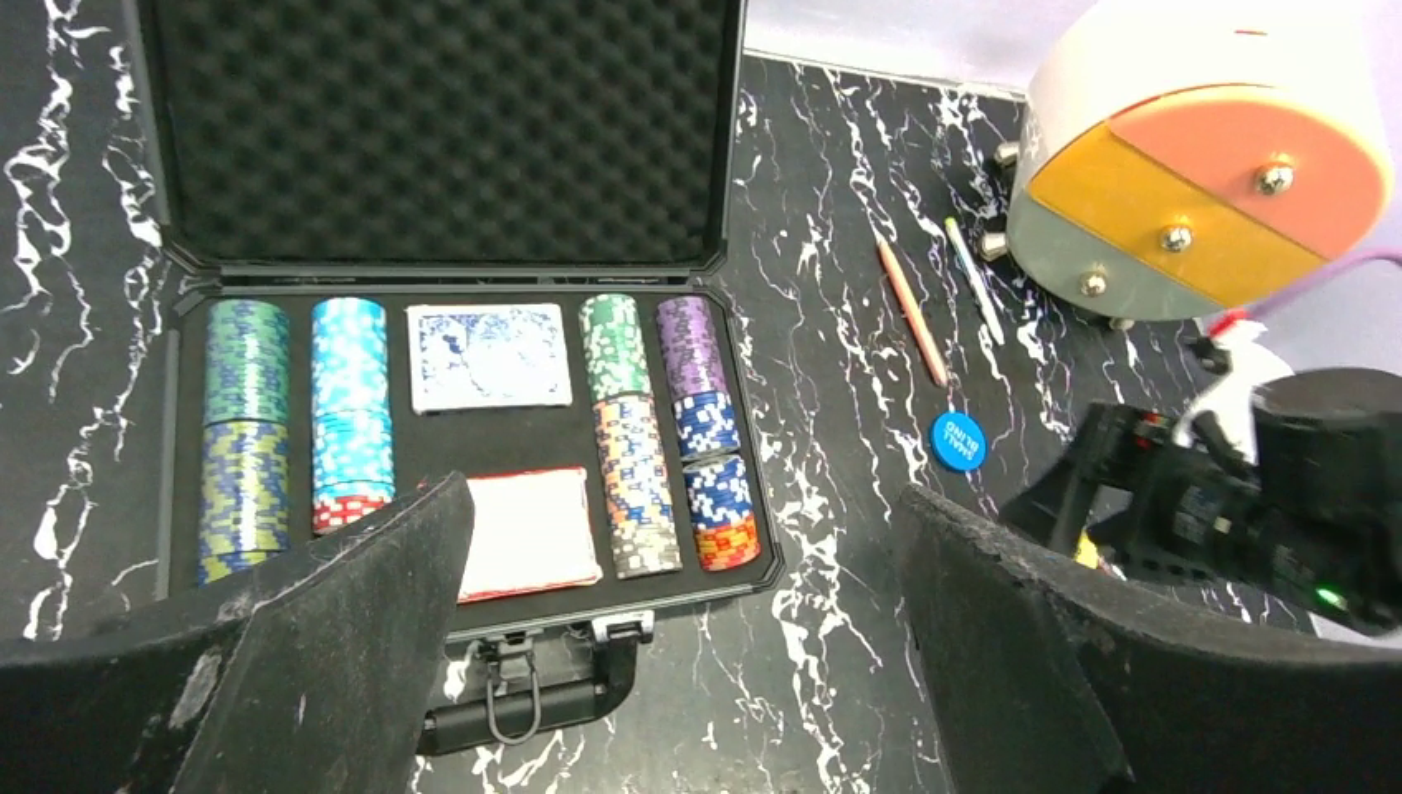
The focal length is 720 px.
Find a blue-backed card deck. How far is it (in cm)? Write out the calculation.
Location: (488, 359)
Opposite edges: (410, 360), (565, 351)
Apparent size = sqrt((565 - 410)**2 + (360 - 351)**2) = 155 px
Physical size ~ 8.9 cm
Depth = focal length * physical size / apparent size = 720 * 8.9 / 155 = 41.3 cm
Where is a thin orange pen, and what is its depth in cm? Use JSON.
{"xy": [931, 356], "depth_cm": 60.2}
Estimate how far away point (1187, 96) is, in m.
0.474
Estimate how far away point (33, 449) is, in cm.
38.4
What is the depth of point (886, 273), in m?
0.626
